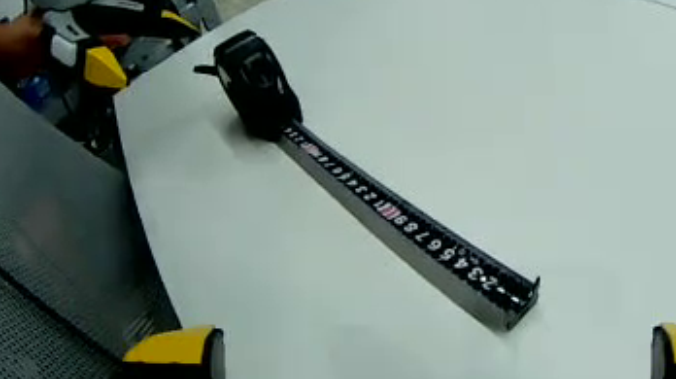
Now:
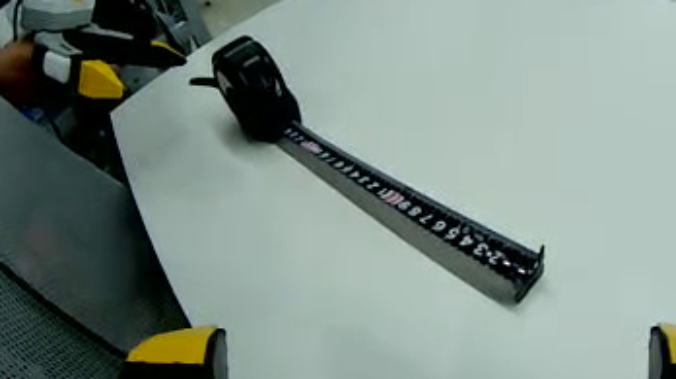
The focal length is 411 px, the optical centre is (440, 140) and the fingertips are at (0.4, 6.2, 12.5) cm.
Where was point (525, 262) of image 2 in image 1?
[520, 290]
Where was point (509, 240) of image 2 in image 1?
[505, 266]
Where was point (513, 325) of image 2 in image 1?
[506, 350]
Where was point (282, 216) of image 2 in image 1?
[280, 217]
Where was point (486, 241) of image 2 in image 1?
[481, 266]
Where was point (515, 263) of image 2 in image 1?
[509, 291]
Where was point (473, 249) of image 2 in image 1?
[467, 273]
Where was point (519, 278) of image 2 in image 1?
[512, 308]
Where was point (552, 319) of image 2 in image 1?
[544, 349]
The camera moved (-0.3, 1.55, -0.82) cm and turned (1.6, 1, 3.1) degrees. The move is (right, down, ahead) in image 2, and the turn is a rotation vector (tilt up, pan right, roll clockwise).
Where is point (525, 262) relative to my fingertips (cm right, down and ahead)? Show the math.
Match in image 1: (520, 290)
Lens distortion: too large to triangulate
Estimated depth ≈ 19.7 cm
Right of the camera ≈ 4.3 cm
Down from the camera ≈ 6.1 cm
Offset = (right, down, depth) − fingertips = (4.3, 6.1, 19.7) − (0.4, 6.2, 12.5) = (3.9, -0.1, 7.2) cm
Between the fingers? no
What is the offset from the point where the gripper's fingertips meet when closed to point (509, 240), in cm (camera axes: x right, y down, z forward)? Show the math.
Match in image 1: (505, 266)
Lens distortion: small
With the camera's turn undone = (505, 266) rotated by (-1.6, -1, -3.1) degrees = (505, 275)
Disparity in y = 275 − 240 = 35 px
Pixels from centre = 275 − 140 = 135 px
Depth = (focal length × move down − pixels from centre × move ahead) / disparity = (411 × 1.55 − 135 × (-0.82)) / 35 = (637.05 − (-110.7)) / 35 = 747.75 / 35 = 21.4 cm
Right of the camera = (x − centre x) × depth / focal length = (509 − 440) × 21.4 / 411 = 3.6 cm
Down from the camera = (y − centre y) × depth / focal length = (240 − 140) × 21.4 / 411 = 5.2 cm
Offset = (right, down, depth) − fingertips = (3.6, 5.2, 21.4) − (0.4, 6.2, 12.5) = (3.2, -1.0, 8.9) cm
Between the fingers? no
